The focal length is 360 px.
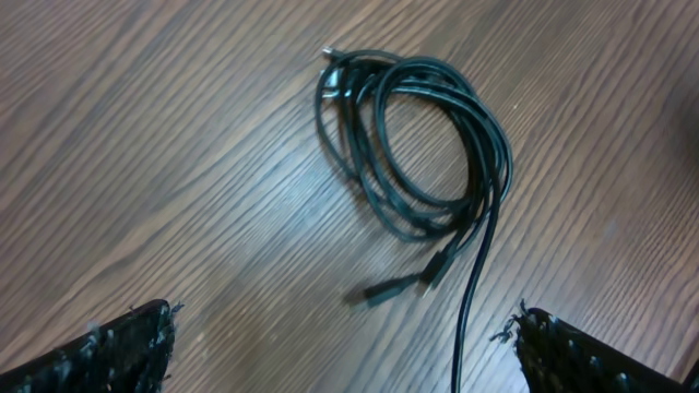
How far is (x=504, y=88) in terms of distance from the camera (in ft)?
0.923

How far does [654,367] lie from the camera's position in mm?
262

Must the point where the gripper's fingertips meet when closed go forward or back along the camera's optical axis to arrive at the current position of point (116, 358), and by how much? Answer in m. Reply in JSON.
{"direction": "back", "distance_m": 0.022}

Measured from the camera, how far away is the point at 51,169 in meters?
0.242

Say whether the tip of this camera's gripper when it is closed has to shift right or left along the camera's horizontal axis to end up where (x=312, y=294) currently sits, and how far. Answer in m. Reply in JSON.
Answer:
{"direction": "left", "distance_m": 0.025}

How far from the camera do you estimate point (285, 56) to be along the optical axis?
0.881 ft

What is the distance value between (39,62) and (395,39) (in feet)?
0.855

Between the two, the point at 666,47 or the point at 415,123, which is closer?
the point at 415,123

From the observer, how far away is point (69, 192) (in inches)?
9.48

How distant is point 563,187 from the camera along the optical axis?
274 millimetres

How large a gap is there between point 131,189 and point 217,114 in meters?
0.079

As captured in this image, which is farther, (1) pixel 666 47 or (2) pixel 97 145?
(1) pixel 666 47

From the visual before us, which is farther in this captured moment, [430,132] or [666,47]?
[666,47]

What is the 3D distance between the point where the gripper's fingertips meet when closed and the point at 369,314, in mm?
161

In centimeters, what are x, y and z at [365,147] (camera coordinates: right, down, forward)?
(1.1, -3.6, 26.1)

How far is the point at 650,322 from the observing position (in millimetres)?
266

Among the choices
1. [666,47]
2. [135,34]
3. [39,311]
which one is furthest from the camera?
[666,47]

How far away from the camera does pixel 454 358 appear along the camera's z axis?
0.814 ft

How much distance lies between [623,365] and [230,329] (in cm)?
22.5

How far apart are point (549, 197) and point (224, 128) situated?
0.250m

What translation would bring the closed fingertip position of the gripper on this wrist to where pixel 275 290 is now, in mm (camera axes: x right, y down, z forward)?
(-51, 31, 149)

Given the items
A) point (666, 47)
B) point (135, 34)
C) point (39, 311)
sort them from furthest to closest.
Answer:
point (666, 47)
point (135, 34)
point (39, 311)

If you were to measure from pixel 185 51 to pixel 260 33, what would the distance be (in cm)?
5.7

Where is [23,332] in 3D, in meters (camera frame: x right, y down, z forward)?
(-0.210, 0.087, 0.227)

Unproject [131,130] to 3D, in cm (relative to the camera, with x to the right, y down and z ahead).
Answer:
(-15.6, -4.7, 25.0)

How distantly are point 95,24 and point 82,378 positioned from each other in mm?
288

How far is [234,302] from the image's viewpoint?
0.789ft
